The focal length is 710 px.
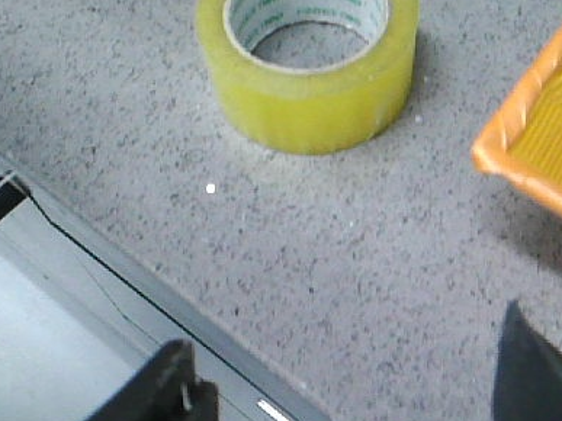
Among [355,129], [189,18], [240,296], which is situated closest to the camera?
[240,296]

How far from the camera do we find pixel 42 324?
4.260ft

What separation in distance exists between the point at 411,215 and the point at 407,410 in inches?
3.66

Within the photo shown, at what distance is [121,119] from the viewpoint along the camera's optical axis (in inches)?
15.27

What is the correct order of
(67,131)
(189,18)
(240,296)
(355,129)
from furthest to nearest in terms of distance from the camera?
(189,18), (67,131), (355,129), (240,296)

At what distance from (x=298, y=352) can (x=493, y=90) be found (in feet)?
0.58

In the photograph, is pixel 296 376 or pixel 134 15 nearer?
pixel 296 376

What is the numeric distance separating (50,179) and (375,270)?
17.1cm

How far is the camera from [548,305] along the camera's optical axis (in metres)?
0.31

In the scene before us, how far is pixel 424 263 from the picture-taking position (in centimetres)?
33.0

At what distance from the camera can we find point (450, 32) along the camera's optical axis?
0.40 meters

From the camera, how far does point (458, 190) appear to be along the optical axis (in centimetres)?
34.8

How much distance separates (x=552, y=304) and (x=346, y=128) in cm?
12.7

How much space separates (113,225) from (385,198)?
0.13 metres

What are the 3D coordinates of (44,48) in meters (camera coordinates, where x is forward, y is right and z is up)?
(0.417, -0.134, 0.092)

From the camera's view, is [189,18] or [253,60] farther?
[189,18]

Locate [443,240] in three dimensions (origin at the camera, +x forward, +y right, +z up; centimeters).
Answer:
(33.5, 7.7, -1.4)

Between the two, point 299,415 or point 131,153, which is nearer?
point 299,415

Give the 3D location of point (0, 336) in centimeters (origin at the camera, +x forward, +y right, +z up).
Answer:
(129.9, -48.3, -21.7)

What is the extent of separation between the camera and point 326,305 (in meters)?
0.32

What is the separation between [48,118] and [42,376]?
0.96m

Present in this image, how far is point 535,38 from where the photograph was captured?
391 millimetres

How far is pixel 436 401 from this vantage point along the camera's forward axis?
299 mm
